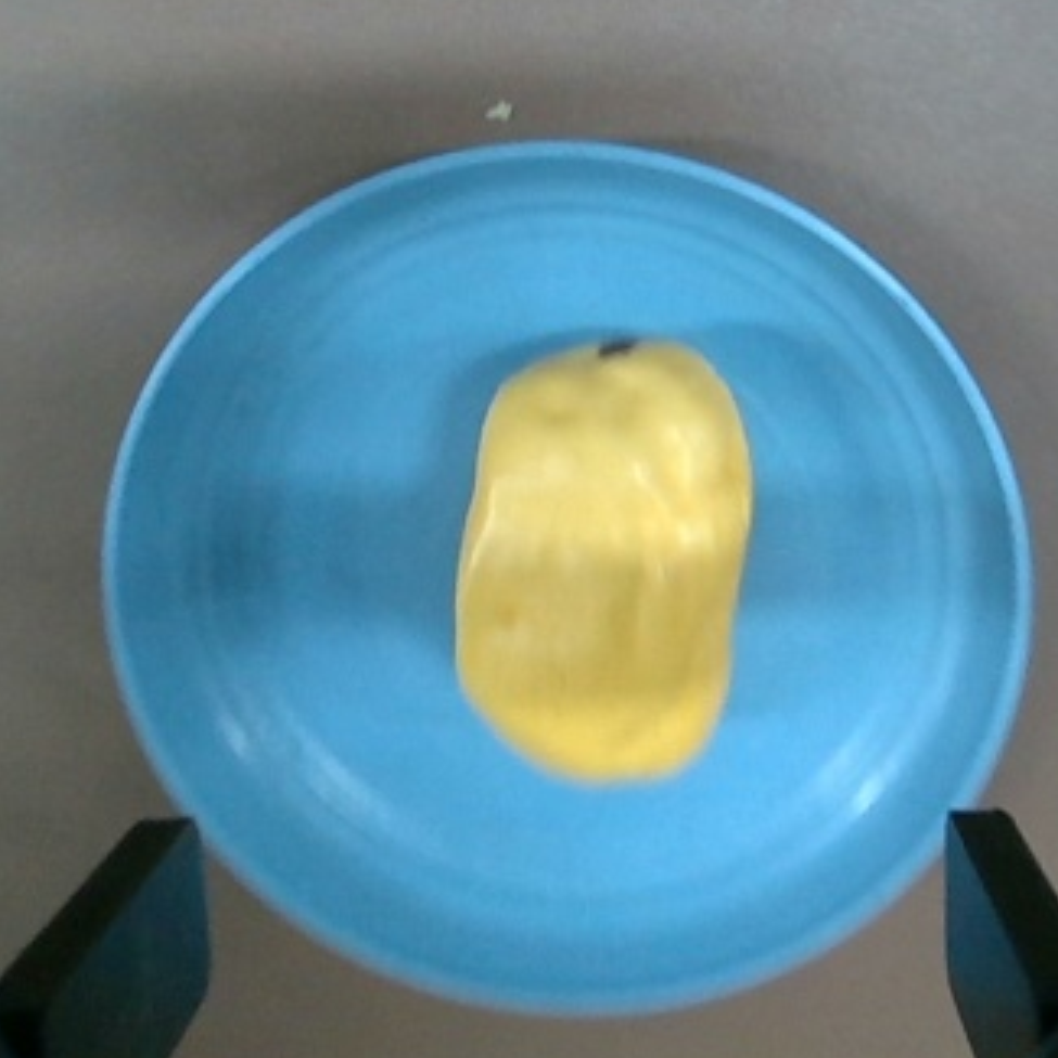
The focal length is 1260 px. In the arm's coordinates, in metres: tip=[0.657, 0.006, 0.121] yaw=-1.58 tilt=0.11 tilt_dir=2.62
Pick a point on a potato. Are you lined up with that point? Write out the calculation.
Potato: pixel (603, 561)
Going straight down, the gripper lands at: (620, 610)
Gap right in the image ≈ -0.003 m
Gap up in the image ≈ 0.010 m
Image right, in the arm's axes = (cos(yaw), sin(yaw)) = (cos(-1.58), sin(-1.58)) = (-0.009, -1.000)
Image up, in the arm's axes = (-sin(yaw), cos(yaw)) = (1.000, -0.009)
Move = gap right × image right + gap up × image up = -0.003 × (-0.009, -1.000) + 0.010 × (1.000, -0.009) = (0.010, 0.003) m
Goal = tip + move = (0.657, 0.006) + (0.010, 0.003) = (0.667, 0.009) m
Length of the move = √(0.010² + 0.003²) = 0.010 m
Lined up (within 0.02 m)? 0.010 < 0.02, so yes
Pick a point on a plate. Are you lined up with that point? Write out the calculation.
Plate: pixel (262, 668)
Going straight down, the gripper lands at: (620, 610)
Gap right in the image ≈ -0.086 m
Gap up in the image ≈ -0.032 m
Image right, in the arm's axes = (cos(yaw), sin(yaw)) = (cos(-1.58), sin(-1.58)) = (-0.009, -1.000)
Image up, in the arm's axes = (-sin(yaw), cos(yaw)) = (1.000, -0.009)
Move = gap right × image right + gap up × image up = -0.086 × (-0.009, -1.000) + (-0.032) × (1.000, -0.009) = (-0.031, 0.086) m
Goal = tip + move = (0.657, 0.006) + (-0.031, 0.086) = (0.626, 0.092) m
Length of the move = √((-0.031)² + 0.086²) = 0.091 m
Lined up (within 0.02 m)? 0.091 ≥ 0.02, so no
